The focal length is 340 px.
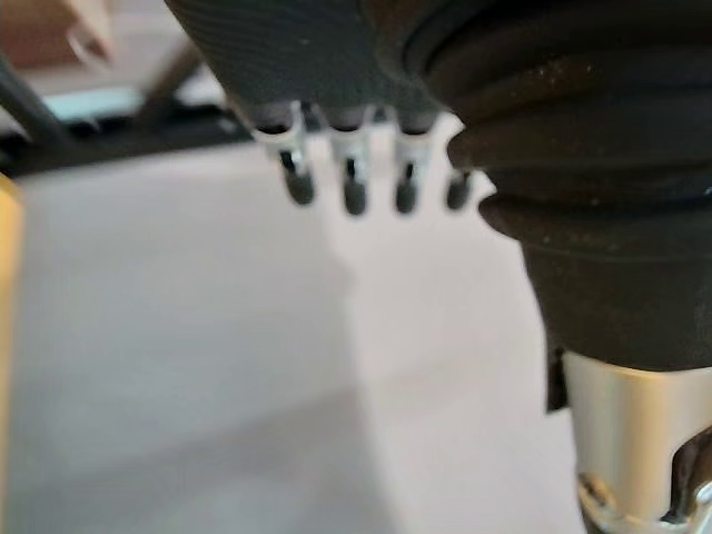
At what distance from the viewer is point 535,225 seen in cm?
10.9

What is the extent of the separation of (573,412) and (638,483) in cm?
4.2

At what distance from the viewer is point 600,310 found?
0.117 meters

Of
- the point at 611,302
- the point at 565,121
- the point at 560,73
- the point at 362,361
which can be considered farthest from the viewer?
the point at 362,361

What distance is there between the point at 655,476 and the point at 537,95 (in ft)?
0.604

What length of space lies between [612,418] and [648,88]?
0.435 ft

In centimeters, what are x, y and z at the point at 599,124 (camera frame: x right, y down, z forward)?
(5.4, -3.6, 7.9)

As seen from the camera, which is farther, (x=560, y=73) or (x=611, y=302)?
(x=611, y=302)

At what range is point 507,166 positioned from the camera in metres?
0.100

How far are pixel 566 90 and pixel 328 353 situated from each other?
462mm

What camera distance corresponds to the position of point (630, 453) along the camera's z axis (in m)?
0.152

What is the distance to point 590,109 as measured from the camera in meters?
0.077

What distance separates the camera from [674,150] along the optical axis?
8.0cm

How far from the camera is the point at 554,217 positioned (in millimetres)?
104

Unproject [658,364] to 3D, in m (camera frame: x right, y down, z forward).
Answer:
(0.103, 0.030, 0.120)

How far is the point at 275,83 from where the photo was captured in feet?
0.322

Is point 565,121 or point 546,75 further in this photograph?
point 565,121

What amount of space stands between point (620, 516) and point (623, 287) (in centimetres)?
15.0

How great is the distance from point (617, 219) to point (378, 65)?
0.262 ft

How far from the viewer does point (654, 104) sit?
7.6cm

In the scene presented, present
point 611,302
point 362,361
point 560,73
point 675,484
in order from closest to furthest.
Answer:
1. point 560,73
2. point 611,302
3. point 675,484
4. point 362,361

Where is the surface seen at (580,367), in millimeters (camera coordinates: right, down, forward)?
(95, 39, 151)

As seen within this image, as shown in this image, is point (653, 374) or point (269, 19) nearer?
point (269, 19)
